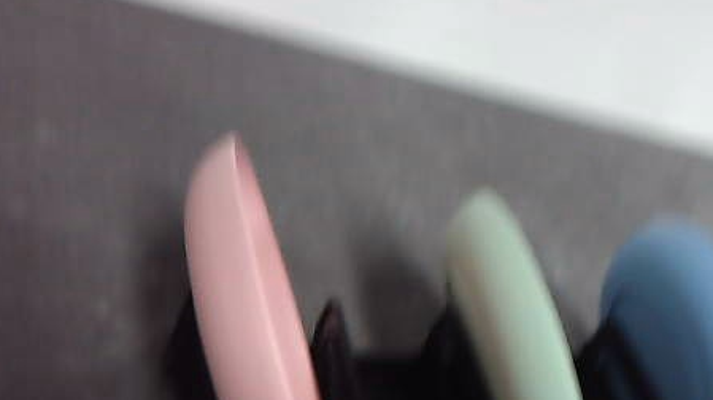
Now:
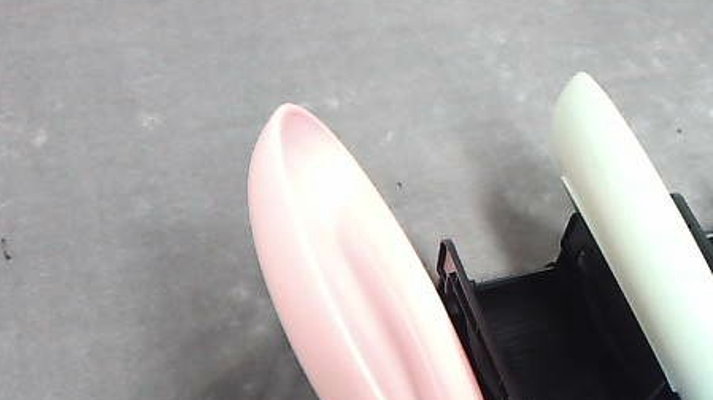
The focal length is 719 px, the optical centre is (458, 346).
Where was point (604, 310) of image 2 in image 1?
[452, 396]
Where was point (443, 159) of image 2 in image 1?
[327, 243]
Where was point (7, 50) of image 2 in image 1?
out of view
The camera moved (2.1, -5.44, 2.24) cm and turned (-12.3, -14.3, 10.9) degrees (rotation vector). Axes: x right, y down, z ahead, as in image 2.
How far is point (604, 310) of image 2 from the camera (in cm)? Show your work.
Match in image 1: (452, 396)
Lens distortion: small
With the camera's turn undone = (452, 396) rotated by (12.3, 14.3, -10.9) degrees = (630, 223)
Parallax in y = 223 - 310 = -87 px
Pixels from centre = 223 - 346 = -123 px
Depth = (focal length × move down - pixels from centre × move ahead) / parallax = (719 × (-5.44) - (-123) × 2.24) / (-87) = (-3911.36 - (-275.52)) / (-87) = -3635.84 / (-87) = 41.8 cm
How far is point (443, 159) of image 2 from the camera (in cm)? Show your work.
Match in image 1: (327, 243)
Lens distortion: small
With the camera's turn undone = (327, 243) rotated by (12.3, 14.3, -10.9) degrees = (473, 92)
Parallax in y = 92 - 159 = -67 px
Pixels from centre = 92 - 346 = -254 px
Depth = (focal length × move down - pixels from centre × move ahead) / parallax = (719 × (-5.44) - (-254) × 2.24) / (-67) = (-3911.36 - (-568.96)) / (-67) = -3342.4 / (-67) = 49.9 cm
